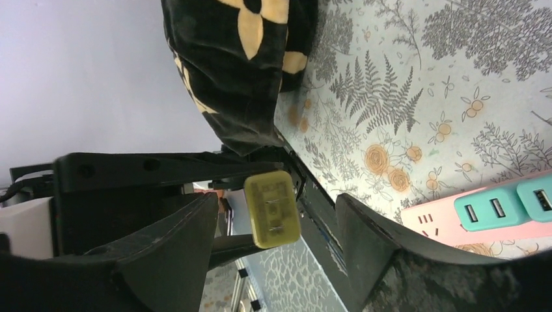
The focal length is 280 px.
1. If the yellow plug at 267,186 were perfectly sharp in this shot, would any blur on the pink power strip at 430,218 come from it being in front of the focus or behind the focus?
behind the focus
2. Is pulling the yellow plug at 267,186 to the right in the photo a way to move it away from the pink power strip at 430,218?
no
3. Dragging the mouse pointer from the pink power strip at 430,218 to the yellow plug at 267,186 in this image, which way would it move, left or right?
left
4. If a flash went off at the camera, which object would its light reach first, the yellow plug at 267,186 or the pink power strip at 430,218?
the yellow plug
